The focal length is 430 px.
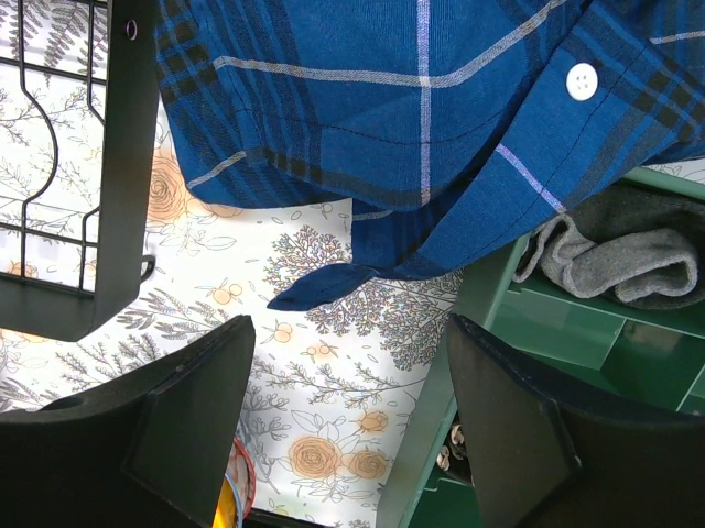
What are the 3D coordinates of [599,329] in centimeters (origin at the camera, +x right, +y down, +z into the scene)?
(15.8, 3.9, 27.5)

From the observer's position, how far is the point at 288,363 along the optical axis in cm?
29.8

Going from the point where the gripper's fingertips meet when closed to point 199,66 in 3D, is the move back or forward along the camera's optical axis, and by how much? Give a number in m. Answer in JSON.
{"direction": "forward", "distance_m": 0.026}

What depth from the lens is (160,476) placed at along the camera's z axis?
0.078m

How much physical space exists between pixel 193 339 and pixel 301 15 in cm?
22.9

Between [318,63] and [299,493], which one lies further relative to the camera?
[299,493]

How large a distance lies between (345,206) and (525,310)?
0.433 ft

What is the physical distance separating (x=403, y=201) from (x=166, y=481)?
107 millimetres

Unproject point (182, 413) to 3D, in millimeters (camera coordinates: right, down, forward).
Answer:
(-35, 30, 88)

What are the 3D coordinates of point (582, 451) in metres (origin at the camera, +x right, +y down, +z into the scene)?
(0.033, 0.026, 0.061)

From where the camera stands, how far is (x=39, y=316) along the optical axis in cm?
23.4

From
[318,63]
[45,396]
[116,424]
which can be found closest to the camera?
[116,424]

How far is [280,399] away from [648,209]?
0.815 feet

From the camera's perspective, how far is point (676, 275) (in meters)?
0.188

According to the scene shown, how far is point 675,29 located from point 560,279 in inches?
4.69

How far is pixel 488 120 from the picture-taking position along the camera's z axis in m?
0.139

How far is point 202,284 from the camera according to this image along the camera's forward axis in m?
0.282

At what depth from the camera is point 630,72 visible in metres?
0.152

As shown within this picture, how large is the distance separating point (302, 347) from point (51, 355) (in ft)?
0.598

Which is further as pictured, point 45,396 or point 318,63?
point 45,396

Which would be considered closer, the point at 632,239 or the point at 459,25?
the point at 459,25

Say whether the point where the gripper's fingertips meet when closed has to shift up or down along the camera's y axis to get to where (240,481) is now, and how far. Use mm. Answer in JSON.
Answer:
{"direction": "down", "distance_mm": 103}

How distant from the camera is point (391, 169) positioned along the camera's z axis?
0.144 metres

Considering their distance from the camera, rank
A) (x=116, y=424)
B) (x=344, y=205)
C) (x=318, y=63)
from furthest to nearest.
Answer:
(x=344, y=205) → (x=318, y=63) → (x=116, y=424)

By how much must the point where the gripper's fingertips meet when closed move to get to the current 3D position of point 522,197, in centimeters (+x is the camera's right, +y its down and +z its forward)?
(6.1, -4.4, 0.1)

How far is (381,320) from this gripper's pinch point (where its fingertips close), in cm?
13.7

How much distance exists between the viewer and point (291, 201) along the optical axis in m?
0.228
